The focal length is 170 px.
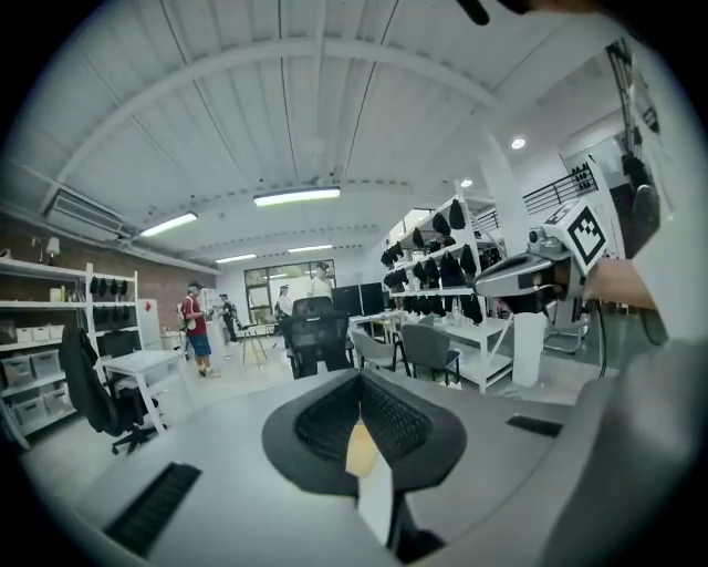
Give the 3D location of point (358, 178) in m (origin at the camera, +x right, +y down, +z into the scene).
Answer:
(0.039, -1.738, 2.460)

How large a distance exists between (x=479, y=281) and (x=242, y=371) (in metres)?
3.691

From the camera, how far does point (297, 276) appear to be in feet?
15.591

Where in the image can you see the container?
(361, 452)

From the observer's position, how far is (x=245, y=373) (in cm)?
248.1

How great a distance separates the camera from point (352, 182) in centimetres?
252.2

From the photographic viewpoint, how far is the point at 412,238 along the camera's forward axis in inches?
93.31

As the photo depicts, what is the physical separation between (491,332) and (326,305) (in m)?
1.498

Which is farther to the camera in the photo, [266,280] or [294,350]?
[266,280]

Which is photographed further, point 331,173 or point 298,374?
point 331,173

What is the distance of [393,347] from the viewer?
1.486 m

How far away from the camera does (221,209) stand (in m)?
2.181

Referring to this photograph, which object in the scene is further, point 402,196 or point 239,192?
point 402,196

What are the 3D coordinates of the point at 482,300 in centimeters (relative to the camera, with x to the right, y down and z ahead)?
(106.8, 13.1, 121.7)

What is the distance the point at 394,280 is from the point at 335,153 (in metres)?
2.173

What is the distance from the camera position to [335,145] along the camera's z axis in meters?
1.725

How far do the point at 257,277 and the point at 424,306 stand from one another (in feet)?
15.295

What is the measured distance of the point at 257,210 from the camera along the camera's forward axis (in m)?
2.825
